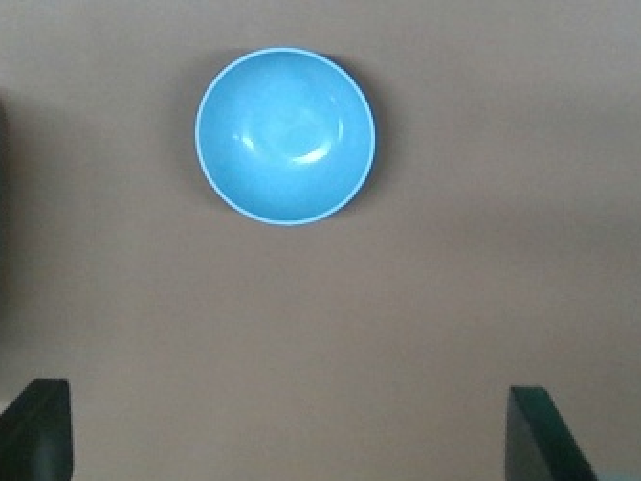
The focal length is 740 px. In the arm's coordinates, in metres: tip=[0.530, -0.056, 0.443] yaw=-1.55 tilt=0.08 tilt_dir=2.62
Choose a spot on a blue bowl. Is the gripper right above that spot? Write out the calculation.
Blue bowl: pixel (286, 138)
Where the gripper would land: (347, 140)
Error right in the image ~ -0.050 m
Error up in the image ~ 0.000 m
Image right, in the arm's axes = (cos(yaw), sin(yaw)) = (cos(-1.55), sin(-1.55)) = (0.021, -1.000)
Image up, in the arm's axes = (-sin(yaw), cos(yaw)) = (1.000, 0.021)
Move = error right * image right + error up * image up = -0.050 * (0.021, -1.000) + 0.000 * (1.000, 0.021) = (-0.001, 0.050) m
New position = tip + move = (0.530, -0.056) + (-0.001, 0.050) = (0.529, -0.006) m
Length of the move = sqrt((-0.001)**2 + 0.050**2) = 0.050 m
Lined up (within 0.02 m)? 0.050 >= 0.02, so no
